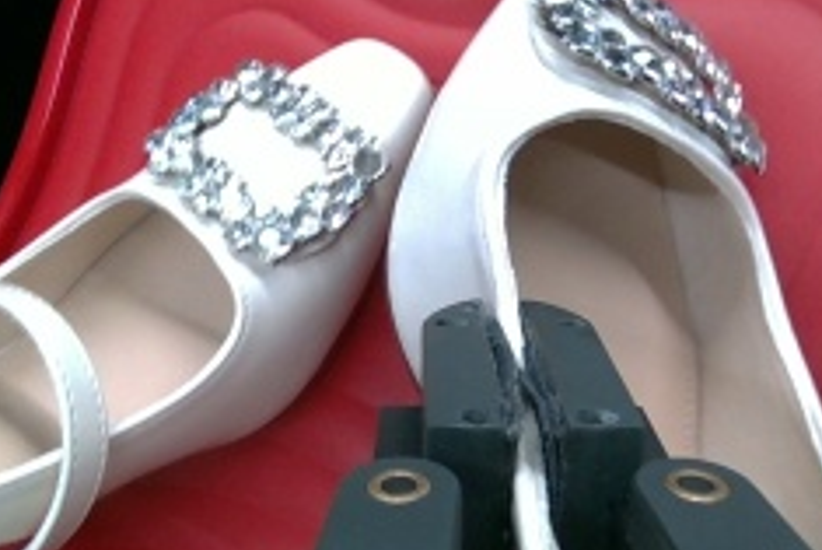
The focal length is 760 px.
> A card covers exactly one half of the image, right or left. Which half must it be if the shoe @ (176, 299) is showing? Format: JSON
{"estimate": "right"}
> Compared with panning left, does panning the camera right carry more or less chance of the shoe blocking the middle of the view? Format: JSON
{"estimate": "less"}
